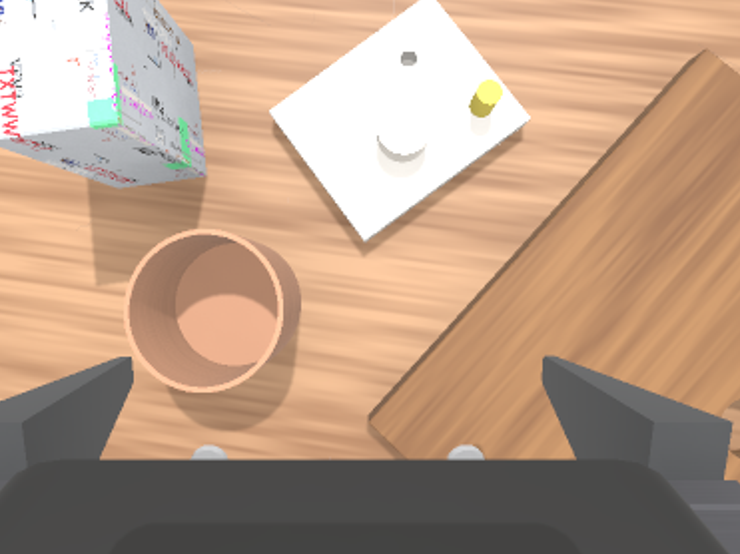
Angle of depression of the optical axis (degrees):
90
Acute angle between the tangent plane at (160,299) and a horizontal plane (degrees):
89
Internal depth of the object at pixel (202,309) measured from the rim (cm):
4.2
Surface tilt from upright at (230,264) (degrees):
90
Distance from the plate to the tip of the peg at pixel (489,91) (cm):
1.7
